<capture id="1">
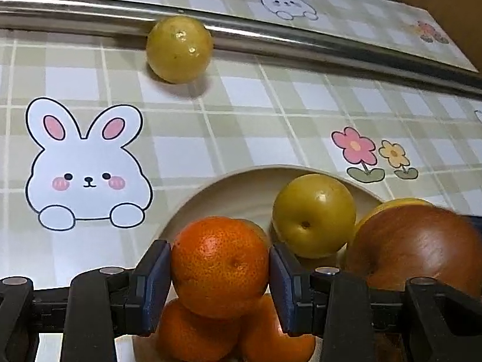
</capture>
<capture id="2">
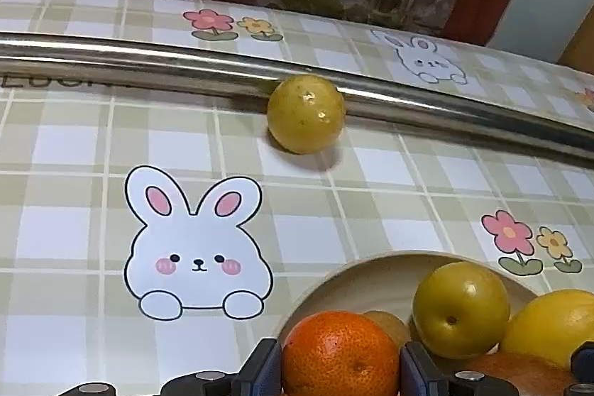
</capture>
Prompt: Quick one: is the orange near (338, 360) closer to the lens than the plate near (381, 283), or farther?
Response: closer

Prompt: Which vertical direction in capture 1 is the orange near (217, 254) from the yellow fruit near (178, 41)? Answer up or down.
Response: down

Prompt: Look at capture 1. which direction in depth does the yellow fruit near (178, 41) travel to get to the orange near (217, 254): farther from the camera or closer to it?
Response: closer

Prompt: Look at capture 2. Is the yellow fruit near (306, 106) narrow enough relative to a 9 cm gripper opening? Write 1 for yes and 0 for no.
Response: 1

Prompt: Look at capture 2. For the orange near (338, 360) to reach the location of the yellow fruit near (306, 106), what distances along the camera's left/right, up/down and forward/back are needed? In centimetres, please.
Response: left 1.7 cm; up 10.6 cm; forward 15.8 cm

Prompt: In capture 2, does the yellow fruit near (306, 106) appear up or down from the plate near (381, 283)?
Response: up

